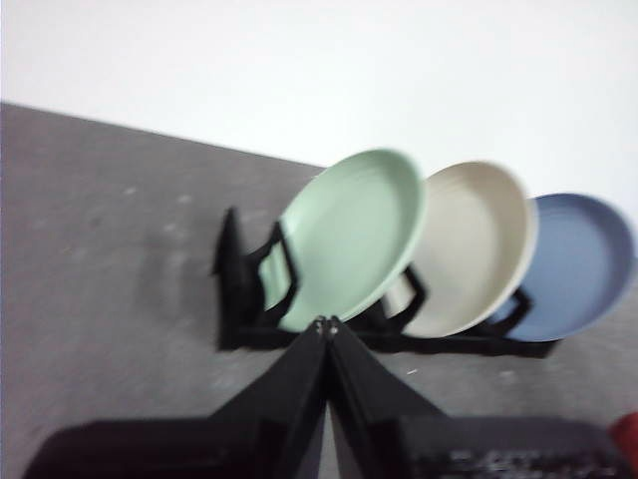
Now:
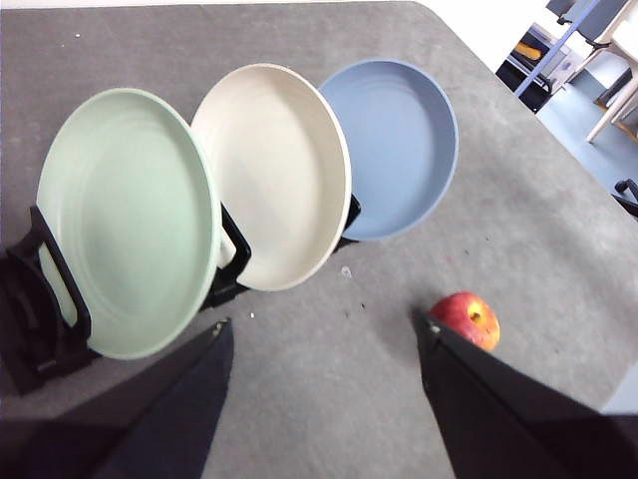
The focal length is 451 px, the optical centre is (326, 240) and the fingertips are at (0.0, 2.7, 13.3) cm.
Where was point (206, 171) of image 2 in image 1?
[420, 205]
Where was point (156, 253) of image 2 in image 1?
[356, 264]
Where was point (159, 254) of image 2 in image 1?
[359, 264]
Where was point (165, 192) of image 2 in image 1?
[377, 221]
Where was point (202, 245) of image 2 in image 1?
[394, 256]
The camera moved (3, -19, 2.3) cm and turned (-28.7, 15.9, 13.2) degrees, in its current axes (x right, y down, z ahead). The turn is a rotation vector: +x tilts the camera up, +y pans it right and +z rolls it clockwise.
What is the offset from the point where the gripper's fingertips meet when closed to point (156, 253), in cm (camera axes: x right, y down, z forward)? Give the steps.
Same point in image 1: (356, 264)
Lens distortion: small
Without the rotation = (356, 264) rotated by (28.7, -15.9, -13.2) degrees = (200, 29)
Parallax in y = 29 - 253 = -224 px
Pixels from centre = 29 - 240 = -211 px
Depth = (focal length * move down - pixels from centre * move ahead) / parallax = (451 * (-19) - (-211) * 2.3) / (-224) = (-8569 - (-485.3)) / (-224) = -8083.7 / (-224) = 36.1 cm
Right of the camera = (x - centre x) * depth / focal length = (156 - 326) * 36.1 / 451 = -13.6 cm
Down from the camera = (y - centre y) * depth / focal length = (253 - 240) * 36.1 / 451 = 1.0 cm
Offset = (right, down, depth) - fingertips = (-13.6, 1.0, 36.1) - (0.0, 2.7, 13.3) = (-13.6, -1.7, 22.8) cm
Would closing now pinch that exact spot? no
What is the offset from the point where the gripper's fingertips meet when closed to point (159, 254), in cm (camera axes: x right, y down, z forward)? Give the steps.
Same point in image 1: (359, 264)
Lens distortion: small
Without the rotation = (359, 264) rotated by (28.7, -15.9, -13.2) degrees = (204, 28)
Parallax in y = 28 - 254 = -226 px
Pixels from centre = 28 - 240 = -212 px
Depth = (focal length * move down - pixels from centre * move ahead) / parallax = (451 * (-19) - (-212) * 2.3) / (-226) = (-8569 - (-487.6)) / (-226) = -8081.4 / (-226) = 35.8 cm
Right of the camera ~ -13.1 cm
Down from the camera ~ 1.2 cm
Offset = (right, down, depth) - fingertips = (-13.1, 1.2, 35.8) - (0.0, 2.7, 13.3) = (-13.1, -1.5, 22.5) cm
Would closing now pinch that exact spot? no
